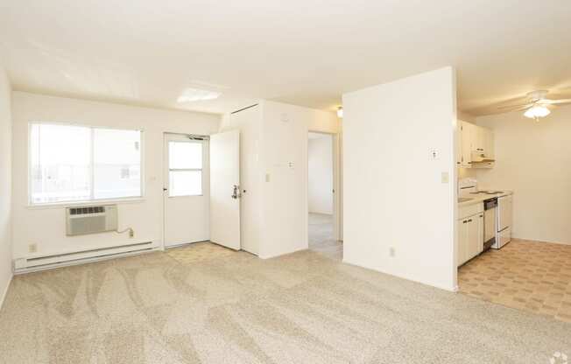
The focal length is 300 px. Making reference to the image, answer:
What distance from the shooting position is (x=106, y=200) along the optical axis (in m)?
4.61

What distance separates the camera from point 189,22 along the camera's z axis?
2.23 meters

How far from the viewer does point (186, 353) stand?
215 centimetres

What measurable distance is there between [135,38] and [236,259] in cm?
310

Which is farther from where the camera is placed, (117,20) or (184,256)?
(184,256)

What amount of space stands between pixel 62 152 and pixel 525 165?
302 inches

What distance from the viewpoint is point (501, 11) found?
2.12 m

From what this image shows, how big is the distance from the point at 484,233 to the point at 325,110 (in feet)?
10.2

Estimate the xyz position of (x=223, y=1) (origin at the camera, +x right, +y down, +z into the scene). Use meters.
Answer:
(-0.40, -1.17, 1.97)

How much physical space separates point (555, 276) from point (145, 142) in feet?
19.5

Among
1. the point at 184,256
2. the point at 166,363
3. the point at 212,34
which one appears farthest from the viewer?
the point at 184,256

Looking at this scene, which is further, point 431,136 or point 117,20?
point 431,136

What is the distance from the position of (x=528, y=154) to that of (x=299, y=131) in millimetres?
4230

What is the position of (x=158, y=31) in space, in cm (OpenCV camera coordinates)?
(-98, -117, 237)

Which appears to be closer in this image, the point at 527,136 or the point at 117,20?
the point at 117,20

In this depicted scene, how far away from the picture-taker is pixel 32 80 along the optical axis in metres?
3.51

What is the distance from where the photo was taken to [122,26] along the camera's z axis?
89.6 inches

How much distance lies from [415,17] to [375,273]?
2.82 meters

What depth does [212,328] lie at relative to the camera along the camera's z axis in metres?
2.49

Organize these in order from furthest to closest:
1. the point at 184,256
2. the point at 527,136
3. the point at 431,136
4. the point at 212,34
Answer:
the point at 527,136 > the point at 184,256 > the point at 431,136 > the point at 212,34

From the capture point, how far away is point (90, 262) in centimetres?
437

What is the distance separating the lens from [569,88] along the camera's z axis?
13.5ft

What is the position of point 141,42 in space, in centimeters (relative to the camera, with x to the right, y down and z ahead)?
(-120, -116, 254)
